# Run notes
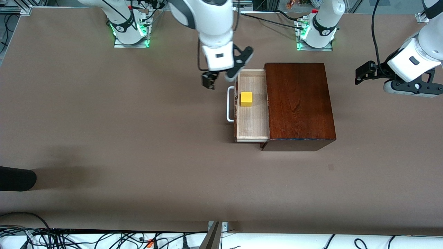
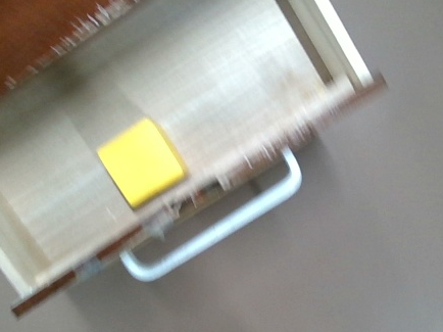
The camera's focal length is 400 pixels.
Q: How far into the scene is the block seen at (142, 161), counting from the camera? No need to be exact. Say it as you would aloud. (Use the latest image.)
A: Thirty centimetres.
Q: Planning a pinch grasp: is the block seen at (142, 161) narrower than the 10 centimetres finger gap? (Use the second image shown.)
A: Yes.
